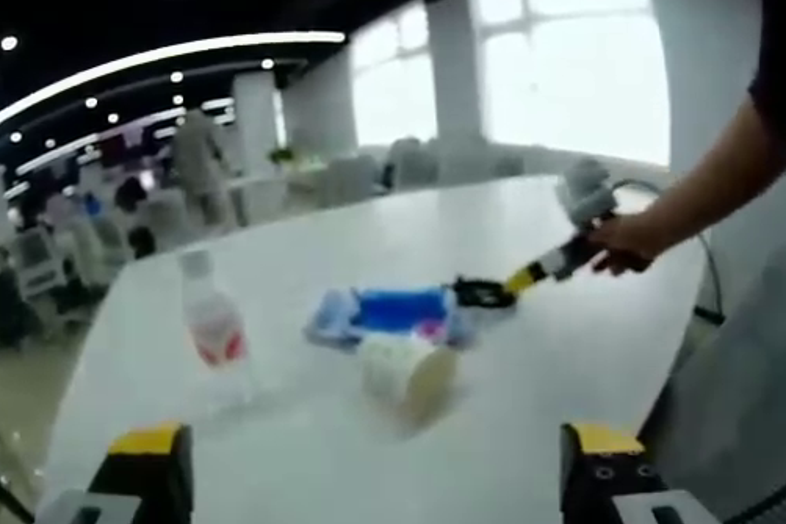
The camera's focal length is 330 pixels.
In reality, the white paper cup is 0.09 m wide.
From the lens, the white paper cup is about 0.28 m away.
